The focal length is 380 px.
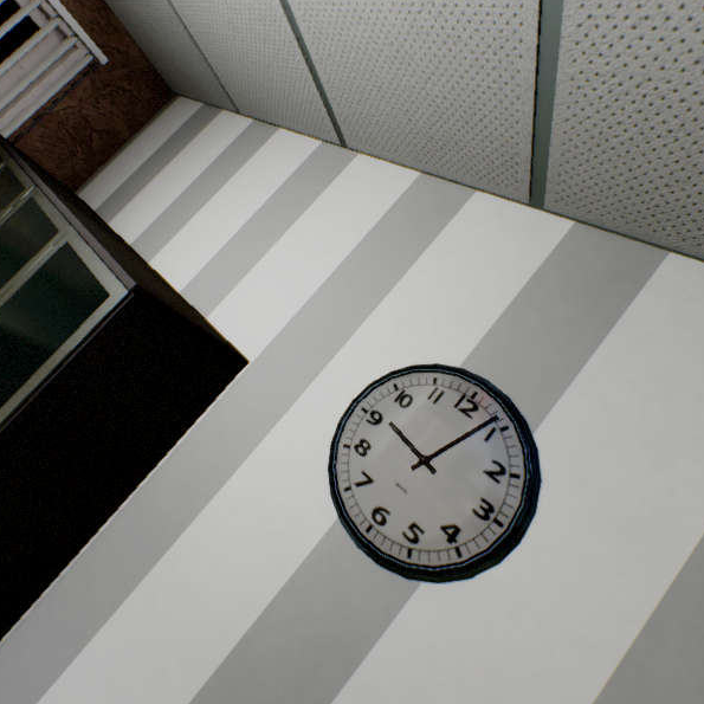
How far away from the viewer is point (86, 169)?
2.80 m

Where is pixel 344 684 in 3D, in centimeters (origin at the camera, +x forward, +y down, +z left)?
(96, 83, 2)

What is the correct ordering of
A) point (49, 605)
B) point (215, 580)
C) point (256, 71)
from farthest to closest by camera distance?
point (256, 71), point (49, 605), point (215, 580)

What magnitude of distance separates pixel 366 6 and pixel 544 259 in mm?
961

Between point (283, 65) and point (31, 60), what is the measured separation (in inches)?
80.2

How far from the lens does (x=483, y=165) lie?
1.33 metres

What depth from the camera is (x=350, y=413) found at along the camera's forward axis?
117 centimetres

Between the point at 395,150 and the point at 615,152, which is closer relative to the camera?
the point at 615,152

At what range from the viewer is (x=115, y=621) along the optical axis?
1.25 meters

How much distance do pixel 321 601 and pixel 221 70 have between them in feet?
8.39

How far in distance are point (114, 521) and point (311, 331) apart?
3.34 feet

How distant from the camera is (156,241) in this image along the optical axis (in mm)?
2134

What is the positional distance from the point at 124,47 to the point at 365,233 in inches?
98.8

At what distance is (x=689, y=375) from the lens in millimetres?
978

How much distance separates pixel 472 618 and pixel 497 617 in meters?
0.06

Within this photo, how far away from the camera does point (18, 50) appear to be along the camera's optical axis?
2.21m

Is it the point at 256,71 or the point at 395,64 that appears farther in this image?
the point at 256,71

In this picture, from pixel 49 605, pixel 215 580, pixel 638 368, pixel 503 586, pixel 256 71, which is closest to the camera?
pixel 503 586

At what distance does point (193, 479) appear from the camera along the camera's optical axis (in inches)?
54.2

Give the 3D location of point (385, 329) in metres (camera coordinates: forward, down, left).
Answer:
(1.36, -0.08, -0.12)

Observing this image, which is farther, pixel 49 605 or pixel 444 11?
pixel 49 605

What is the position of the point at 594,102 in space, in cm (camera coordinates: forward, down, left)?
(92, -61, -59)

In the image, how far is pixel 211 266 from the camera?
186 centimetres
